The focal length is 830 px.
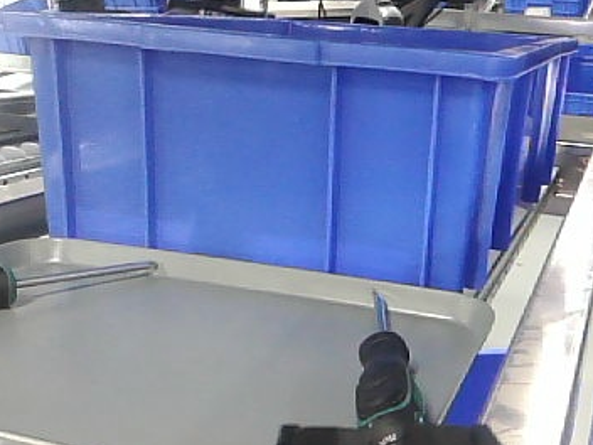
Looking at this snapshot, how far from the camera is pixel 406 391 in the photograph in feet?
1.154

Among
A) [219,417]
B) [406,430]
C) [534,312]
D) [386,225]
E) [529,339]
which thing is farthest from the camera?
[386,225]

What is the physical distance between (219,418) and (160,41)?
10.37 inches

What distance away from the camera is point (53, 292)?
549 millimetres

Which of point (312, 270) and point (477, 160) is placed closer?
point (477, 160)

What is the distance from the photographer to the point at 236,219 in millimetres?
577

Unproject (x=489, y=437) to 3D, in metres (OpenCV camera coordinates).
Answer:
(0.025, 0.028, 0.106)

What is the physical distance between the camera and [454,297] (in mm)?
516

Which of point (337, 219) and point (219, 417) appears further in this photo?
point (337, 219)

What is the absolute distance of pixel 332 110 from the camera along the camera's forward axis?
1.720ft

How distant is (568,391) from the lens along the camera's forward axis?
1.249 feet

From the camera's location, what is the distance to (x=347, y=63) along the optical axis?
1.664 feet

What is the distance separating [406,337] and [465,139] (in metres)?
0.126

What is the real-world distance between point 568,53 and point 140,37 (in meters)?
0.431

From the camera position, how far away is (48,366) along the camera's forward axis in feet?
1.454

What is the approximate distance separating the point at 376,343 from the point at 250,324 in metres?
0.110

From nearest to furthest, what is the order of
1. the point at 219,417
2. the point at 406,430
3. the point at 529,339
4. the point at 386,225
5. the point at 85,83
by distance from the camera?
the point at 406,430, the point at 219,417, the point at 529,339, the point at 386,225, the point at 85,83

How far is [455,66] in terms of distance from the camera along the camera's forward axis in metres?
0.482

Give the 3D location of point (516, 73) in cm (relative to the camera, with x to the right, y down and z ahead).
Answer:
(13.0, -8.8, 48.8)

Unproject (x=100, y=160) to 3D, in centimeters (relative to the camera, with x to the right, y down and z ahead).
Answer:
(-13.6, -4.2, 60.7)

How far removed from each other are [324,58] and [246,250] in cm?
14.6

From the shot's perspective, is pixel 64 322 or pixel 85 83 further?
pixel 85 83

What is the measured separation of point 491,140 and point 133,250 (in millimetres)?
260
